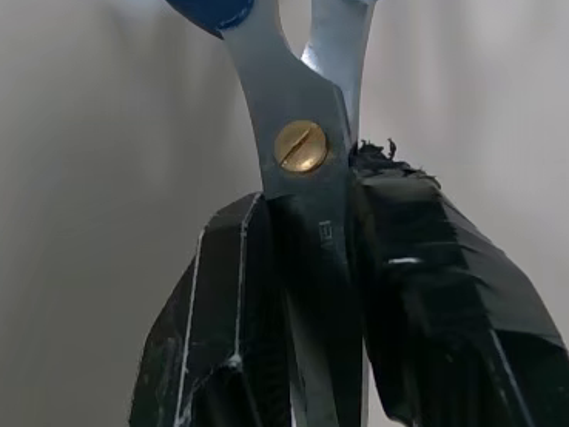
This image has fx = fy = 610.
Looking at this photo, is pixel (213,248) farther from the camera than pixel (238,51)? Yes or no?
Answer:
no
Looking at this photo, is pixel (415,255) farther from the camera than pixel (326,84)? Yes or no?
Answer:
no
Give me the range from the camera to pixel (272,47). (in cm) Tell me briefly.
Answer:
Around 9.7 centimeters.
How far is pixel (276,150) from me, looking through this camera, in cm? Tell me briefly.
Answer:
Looks like 9.4 centimeters.
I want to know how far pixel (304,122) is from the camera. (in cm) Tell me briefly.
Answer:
Around 9.4 centimeters.
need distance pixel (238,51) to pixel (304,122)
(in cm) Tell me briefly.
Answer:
The distance is about 1.7 centimeters.
